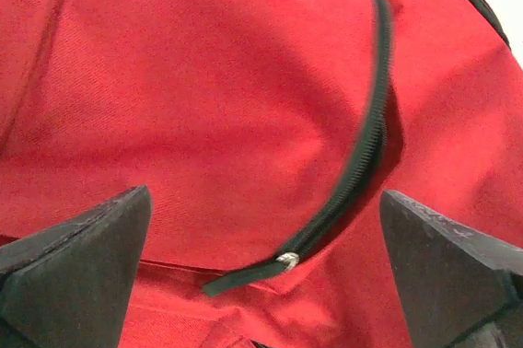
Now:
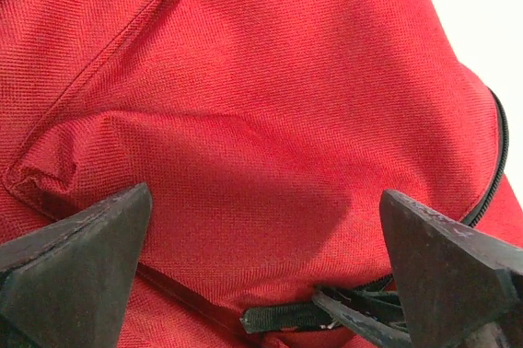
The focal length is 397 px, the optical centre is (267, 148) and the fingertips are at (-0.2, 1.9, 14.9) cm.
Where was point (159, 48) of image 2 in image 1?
[56, 78]
